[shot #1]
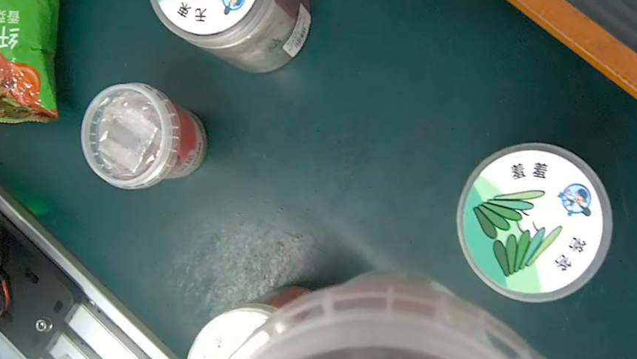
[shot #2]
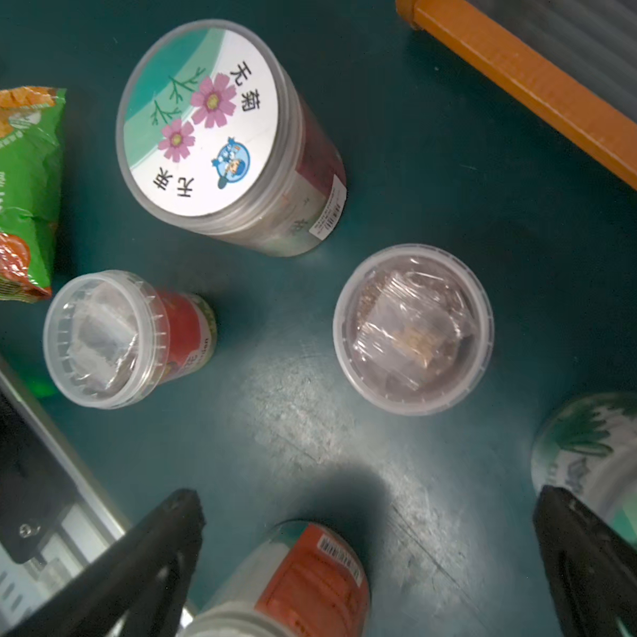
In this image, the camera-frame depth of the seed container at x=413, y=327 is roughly 159 millimetres.
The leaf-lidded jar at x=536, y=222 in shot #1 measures 83 millimetres across.
